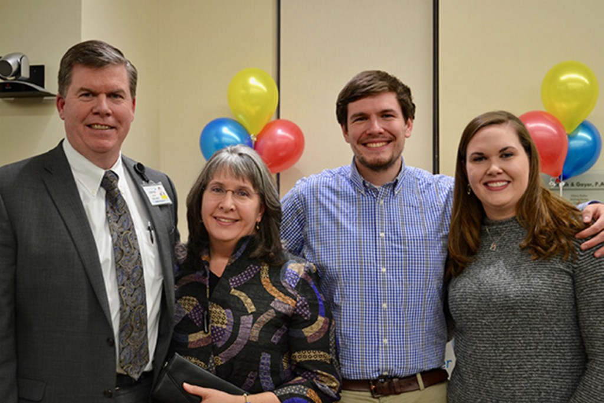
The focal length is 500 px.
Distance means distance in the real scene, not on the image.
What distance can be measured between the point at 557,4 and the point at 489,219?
2698 millimetres

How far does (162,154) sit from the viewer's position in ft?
14.0

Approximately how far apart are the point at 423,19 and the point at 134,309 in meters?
3.32

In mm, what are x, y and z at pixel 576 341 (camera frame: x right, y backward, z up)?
(883, -1617, -451)

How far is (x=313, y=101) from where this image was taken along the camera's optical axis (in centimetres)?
408

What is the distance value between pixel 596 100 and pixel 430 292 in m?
2.58

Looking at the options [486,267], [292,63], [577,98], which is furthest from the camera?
[292,63]

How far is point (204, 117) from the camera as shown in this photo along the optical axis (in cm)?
419

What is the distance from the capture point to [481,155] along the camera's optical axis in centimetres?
182

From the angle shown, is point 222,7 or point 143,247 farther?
point 222,7

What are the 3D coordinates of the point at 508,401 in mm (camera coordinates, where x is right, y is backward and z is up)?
(684, -1664, -661)

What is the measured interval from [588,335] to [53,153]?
1.81 m

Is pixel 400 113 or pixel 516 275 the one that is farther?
pixel 400 113

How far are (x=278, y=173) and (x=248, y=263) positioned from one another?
7.70ft

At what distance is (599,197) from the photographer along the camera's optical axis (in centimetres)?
368

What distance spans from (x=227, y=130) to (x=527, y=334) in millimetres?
2526

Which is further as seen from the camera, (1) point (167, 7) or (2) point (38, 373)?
(1) point (167, 7)

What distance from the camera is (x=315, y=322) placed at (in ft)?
5.58

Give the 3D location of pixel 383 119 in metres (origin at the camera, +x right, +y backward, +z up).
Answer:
(0.33, -2.03, 0.33)

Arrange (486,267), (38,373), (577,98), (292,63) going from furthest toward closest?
(292,63) > (577,98) > (486,267) > (38,373)

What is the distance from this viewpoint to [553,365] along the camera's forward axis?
1.62 meters

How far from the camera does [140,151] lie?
12.8ft

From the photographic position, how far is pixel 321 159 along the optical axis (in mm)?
4047
